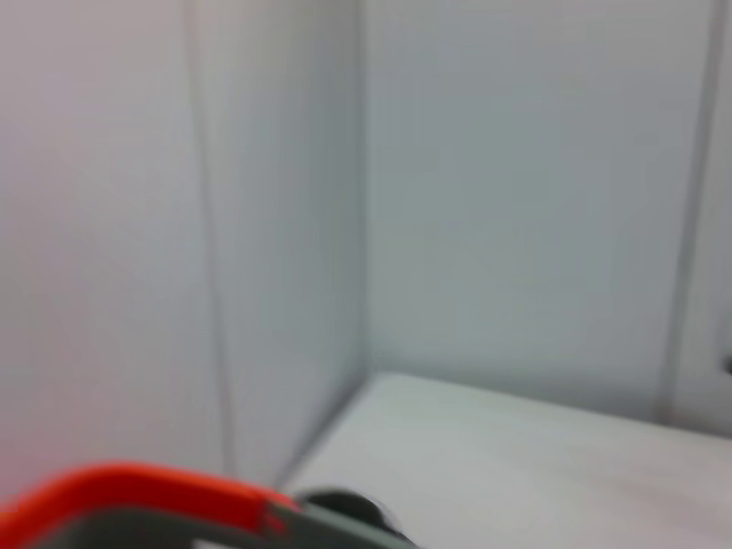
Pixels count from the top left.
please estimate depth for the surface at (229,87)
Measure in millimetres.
It's about 553 mm away.
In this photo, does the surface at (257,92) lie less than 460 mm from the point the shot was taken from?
no
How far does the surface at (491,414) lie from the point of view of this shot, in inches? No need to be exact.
34 in or so.
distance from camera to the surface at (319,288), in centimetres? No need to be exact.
Estimated at 76 cm.
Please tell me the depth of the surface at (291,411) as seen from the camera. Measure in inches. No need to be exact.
It's roughly 28 in from the lens.
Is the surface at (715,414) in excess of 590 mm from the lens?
yes
